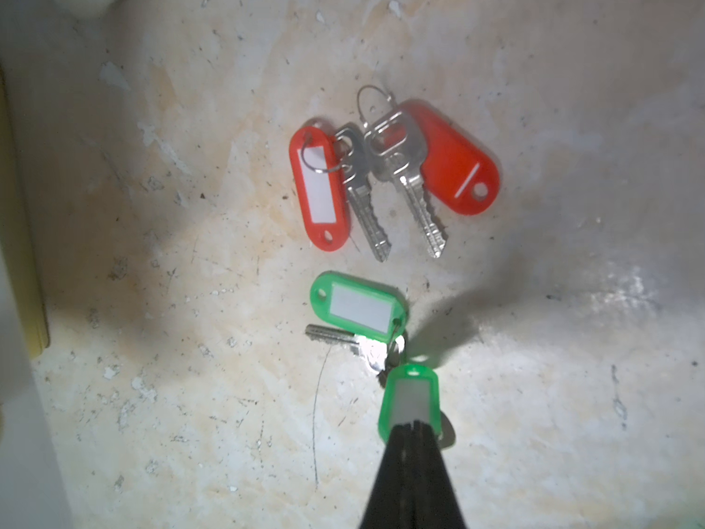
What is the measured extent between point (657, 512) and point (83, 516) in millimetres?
483

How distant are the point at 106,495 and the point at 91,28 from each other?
352mm

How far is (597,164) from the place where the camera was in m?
0.091

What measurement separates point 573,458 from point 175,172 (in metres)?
0.225

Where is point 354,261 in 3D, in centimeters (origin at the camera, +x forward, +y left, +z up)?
(14.3, -0.2, 0.1)

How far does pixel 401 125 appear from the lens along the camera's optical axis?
0.116m

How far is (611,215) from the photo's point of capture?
9.3cm

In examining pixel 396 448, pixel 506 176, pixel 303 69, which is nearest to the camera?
pixel 396 448

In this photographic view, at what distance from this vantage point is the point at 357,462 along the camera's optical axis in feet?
0.583

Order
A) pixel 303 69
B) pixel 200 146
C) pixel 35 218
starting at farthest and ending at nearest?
pixel 35 218
pixel 200 146
pixel 303 69

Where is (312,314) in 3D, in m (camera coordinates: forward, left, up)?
(0.162, 0.018, -0.023)

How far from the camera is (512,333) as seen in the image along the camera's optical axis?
118mm

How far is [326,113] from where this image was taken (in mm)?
130

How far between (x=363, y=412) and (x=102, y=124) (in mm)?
197

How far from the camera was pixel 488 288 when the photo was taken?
0.387 feet

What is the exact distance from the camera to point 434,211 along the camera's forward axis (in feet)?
0.392

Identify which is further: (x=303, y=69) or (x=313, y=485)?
(x=313, y=485)

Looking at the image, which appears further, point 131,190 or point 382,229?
point 131,190

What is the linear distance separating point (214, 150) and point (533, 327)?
0.525ft

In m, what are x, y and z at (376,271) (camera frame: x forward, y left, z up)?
(0.139, -0.012, -0.003)

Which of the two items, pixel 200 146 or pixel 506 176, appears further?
pixel 200 146

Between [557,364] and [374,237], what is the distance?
8.8cm

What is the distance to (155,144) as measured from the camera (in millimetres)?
177
